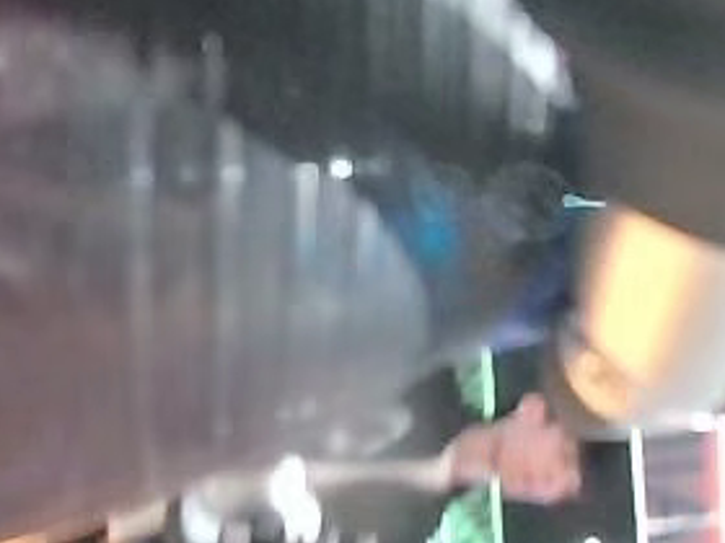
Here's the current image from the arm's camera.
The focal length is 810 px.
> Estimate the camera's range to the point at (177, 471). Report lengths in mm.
approximately 87 millimeters
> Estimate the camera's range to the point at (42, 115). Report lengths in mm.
approximately 70 millimeters
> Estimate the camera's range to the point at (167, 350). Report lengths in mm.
approximately 80 millimeters
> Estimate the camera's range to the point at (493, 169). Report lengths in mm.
approximately 87 millimeters
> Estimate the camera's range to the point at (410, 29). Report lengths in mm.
approximately 78 millimeters
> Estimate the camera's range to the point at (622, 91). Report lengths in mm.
approximately 66 millimeters
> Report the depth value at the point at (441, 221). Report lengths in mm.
approximately 87 millimeters
